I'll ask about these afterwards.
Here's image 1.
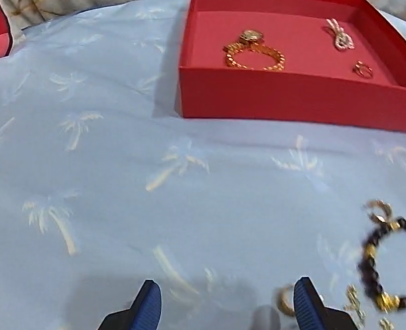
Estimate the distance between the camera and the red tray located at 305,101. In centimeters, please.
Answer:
About 22.5 cm.
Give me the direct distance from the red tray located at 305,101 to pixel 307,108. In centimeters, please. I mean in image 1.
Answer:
About 0.8 cm.
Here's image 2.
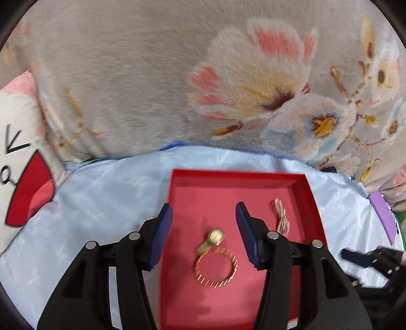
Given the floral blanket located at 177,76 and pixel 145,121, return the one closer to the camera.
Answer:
The floral blanket located at 177,76.
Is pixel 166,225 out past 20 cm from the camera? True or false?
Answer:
False.
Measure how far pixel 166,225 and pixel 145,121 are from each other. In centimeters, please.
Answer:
About 20.6 cm.
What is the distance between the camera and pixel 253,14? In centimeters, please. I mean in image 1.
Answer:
About 38.4 cm.
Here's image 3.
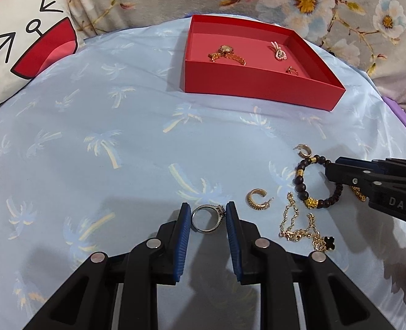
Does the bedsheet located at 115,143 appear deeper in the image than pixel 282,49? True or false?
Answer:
False.
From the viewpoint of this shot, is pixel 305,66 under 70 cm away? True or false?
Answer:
True.
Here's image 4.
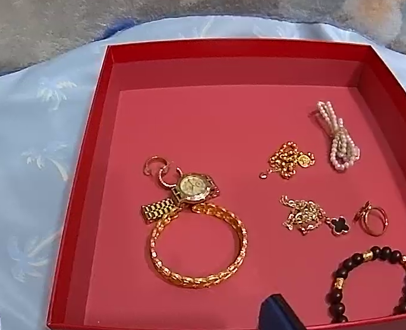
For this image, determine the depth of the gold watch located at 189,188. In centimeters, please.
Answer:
About 23.8 cm.
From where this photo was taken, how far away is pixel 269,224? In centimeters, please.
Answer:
About 23.2 cm.
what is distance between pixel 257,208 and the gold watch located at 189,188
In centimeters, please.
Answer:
About 4.7 cm.
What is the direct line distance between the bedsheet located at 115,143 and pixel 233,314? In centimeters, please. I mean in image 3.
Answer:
About 16.9 cm.
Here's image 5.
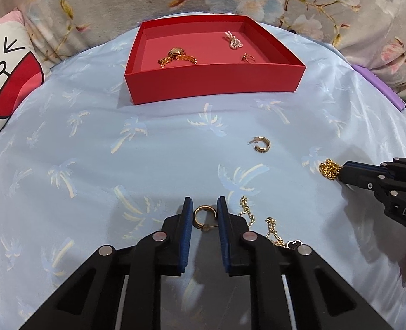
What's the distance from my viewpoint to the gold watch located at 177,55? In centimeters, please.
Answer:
About 26.3 cm.
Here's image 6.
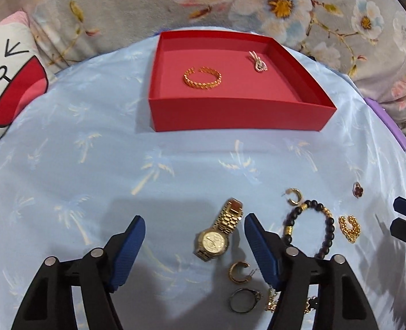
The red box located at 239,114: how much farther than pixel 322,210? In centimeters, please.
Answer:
About 4.1 cm.
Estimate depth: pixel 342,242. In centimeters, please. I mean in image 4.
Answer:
About 22.4 cm.
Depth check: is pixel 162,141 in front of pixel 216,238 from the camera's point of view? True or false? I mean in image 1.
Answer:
False.
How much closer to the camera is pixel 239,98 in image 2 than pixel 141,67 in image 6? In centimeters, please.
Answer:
7.3 cm.
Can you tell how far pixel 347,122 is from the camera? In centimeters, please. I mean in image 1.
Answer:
About 23.8 cm.
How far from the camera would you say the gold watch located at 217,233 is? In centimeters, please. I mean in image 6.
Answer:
About 12.2 cm.
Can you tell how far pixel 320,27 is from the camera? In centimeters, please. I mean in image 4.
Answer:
About 34.1 cm.
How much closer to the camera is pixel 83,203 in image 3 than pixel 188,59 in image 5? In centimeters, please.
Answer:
14.1 cm.
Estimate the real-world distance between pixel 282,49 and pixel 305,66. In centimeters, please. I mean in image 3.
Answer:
About 8.4 cm.
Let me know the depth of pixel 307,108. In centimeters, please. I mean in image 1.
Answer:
About 23.0 cm.
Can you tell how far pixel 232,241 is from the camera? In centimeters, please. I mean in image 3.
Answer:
About 8.6 cm.
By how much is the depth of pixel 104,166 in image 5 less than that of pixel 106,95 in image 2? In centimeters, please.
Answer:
4.8 cm.
